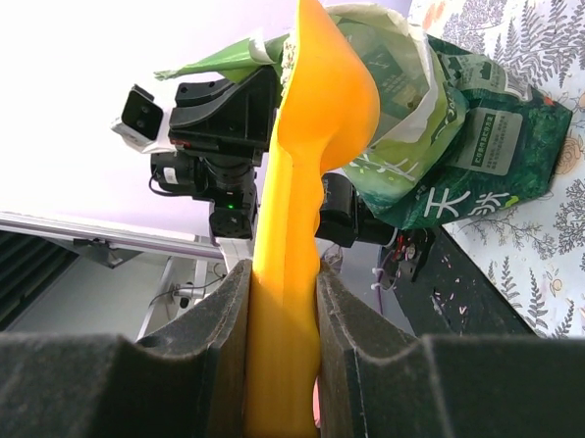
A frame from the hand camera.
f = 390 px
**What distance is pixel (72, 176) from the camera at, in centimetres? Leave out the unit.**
83.2

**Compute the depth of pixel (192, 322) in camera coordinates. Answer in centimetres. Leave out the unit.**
8.6

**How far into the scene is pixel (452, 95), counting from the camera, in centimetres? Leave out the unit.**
23.8

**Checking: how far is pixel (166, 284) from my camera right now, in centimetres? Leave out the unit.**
98.7

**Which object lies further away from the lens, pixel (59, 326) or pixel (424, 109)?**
pixel (59, 326)

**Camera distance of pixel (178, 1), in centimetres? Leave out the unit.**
70.7

